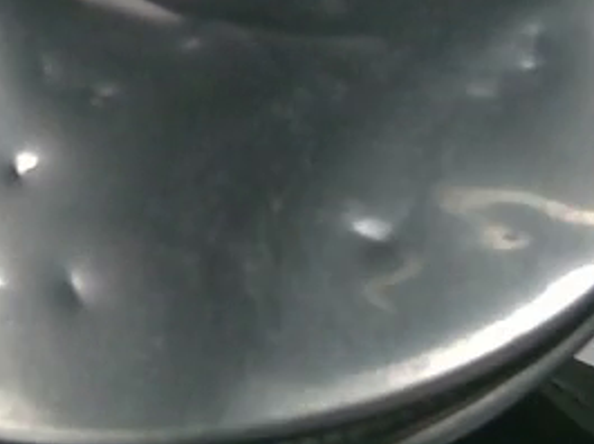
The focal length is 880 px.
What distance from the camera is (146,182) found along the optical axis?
52 mm

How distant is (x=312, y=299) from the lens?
0.051 metres

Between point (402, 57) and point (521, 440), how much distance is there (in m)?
0.061

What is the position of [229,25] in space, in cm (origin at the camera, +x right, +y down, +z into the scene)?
(-0.4, -1.3, 5.7)

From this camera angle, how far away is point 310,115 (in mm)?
55

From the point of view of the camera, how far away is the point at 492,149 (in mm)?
56

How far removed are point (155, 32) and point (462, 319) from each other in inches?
1.02

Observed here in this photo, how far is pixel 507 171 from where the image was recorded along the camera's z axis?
0.183 ft

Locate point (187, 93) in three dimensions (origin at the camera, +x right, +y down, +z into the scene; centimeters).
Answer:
(-0.7, -0.8, 5.5)

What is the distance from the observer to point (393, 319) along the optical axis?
0.168 ft

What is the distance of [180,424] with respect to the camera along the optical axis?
47mm

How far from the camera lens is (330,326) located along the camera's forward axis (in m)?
0.051

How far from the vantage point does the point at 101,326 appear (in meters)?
0.048

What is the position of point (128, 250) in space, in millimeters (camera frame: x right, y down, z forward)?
(-10, 2, 50)
